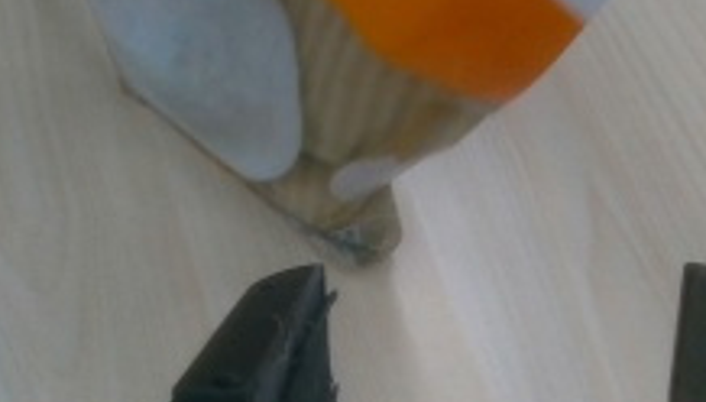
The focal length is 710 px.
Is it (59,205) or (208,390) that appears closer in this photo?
(208,390)

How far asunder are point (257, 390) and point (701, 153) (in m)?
0.259

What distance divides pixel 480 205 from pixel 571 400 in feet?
0.260

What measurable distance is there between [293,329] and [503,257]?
18.3cm

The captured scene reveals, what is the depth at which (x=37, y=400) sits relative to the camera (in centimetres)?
23.2

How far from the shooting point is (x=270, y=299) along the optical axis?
9.1 cm

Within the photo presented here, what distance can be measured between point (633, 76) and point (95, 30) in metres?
0.218

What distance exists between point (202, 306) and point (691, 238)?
18.4cm

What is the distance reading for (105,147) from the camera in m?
0.272

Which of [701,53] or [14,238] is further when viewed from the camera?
[701,53]

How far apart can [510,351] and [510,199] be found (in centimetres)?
6.0

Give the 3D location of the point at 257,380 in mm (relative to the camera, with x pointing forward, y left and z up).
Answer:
(72, 9, -18)

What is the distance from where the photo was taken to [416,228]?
0.260 meters

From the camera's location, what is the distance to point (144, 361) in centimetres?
23.8

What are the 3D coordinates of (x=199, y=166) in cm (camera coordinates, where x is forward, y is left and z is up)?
(27.0, 5.5, 1.2)

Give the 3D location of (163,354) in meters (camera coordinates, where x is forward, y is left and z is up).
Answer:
(0.239, 0.062, -0.051)

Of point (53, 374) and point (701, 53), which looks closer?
point (53, 374)

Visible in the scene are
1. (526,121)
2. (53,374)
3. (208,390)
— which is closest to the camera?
(208,390)

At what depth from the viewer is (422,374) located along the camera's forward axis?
23.6 centimetres

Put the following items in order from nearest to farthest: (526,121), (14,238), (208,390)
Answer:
(208,390) < (14,238) < (526,121)

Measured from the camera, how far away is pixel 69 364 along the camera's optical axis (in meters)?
0.237

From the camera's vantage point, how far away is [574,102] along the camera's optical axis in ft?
0.939

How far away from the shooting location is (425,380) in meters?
0.235
